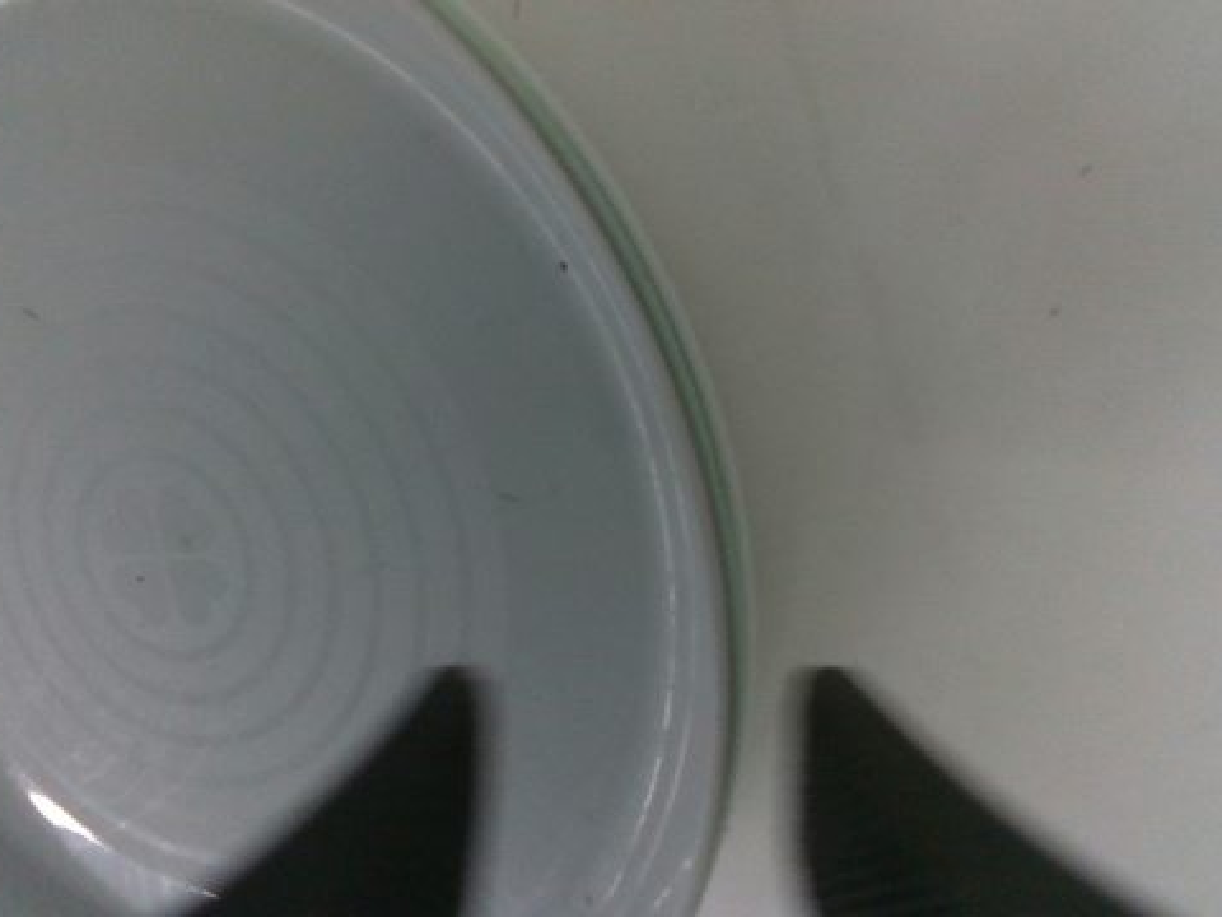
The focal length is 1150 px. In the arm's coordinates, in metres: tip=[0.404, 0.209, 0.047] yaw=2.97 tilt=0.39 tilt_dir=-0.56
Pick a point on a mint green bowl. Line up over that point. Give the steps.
Mint green bowl: pixel (706, 485)
Spot straight below the gripper: (718, 650)
Gap right in the image ≈ -0.002 m
Gap up in the image ≈ 0.022 m
Image right, in the arm's axes = (cos(yaw), sin(yaw)) = (cos(2.97), sin(2.97)) = (-0.985, 0.171)
Image up, in the arm's axes = (-sin(yaw), cos(yaw)) = (-0.171, -0.985)
Move = gap right × image right + gap up × image up = -0.002 × (-0.985, 0.171) + 0.022 × (-0.171, -0.985) = (-0.002, -0.022) m
Goal = tip + move = (0.404, 0.209) + (-0.002, -0.022) = (0.402, 0.187) m
Distance to move = √((-0.002)² + (-0.022)²) = 0.022 m
Lined up already (within 0.02 m)? 0.022 ≥ 0.02, so no
